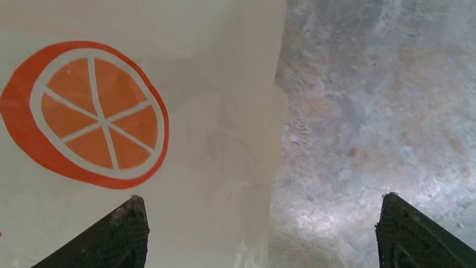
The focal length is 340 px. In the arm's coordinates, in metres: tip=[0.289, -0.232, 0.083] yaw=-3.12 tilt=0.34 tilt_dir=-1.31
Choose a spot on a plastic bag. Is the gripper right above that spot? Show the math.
Plastic bag: at (133, 4)
Spot straight below the gripper: (274, 138)
Offset right in the picture: about -0.069 m
Offset up in the picture: about 0.067 m
Picture right, in the arm's axes = (cos(yaw), sin(yaw)) = (cos(-3.12), sin(-3.12)) = (-1.000, -0.022)
Picture up, in the arm's axes = (-sin(yaw), cos(yaw)) = (0.022, -1.000)
Move = offset right * picture right + offset up * picture up = -0.069 * (-1.000, -0.022) + 0.067 * (0.022, -1.000) = (0.070, -0.065) m
Target = tip + move = (0.289, -0.232) + (0.070, -0.065) = (0.359, -0.297) m
Distance to move = sqrt(0.070^2 + (-0.065)^2) = 0.096 m
Lined up (within 0.02 m)? 0.096 >= 0.02, so no
